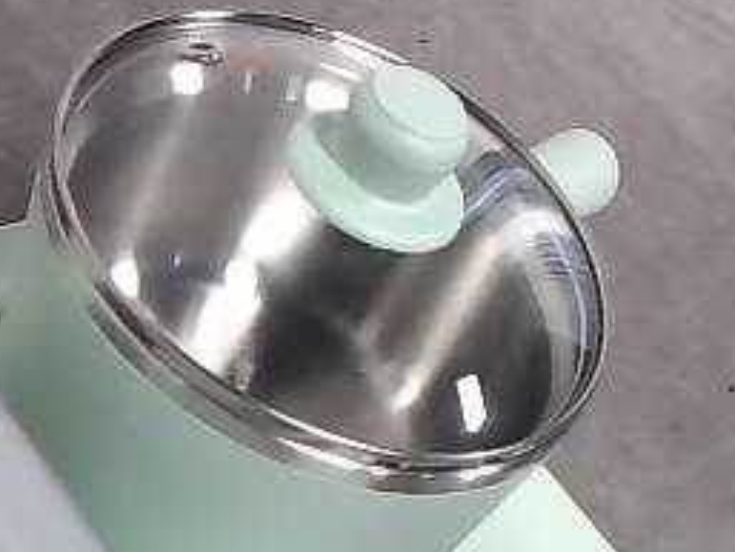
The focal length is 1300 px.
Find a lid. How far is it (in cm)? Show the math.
Location: (318, 241)
Edges: (58, 116), (590, 383)
Span in the image = sqrt((590 - 58)^2 + (383 - 116)^2) = 595 px
Real span ≈ 15.2 cm
Distance = focal length * real span / span in the image = 1300 * 15.2 / 595 = 33.2 cm
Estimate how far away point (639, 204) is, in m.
0.679
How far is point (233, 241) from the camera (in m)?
0.317
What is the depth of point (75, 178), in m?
0.311
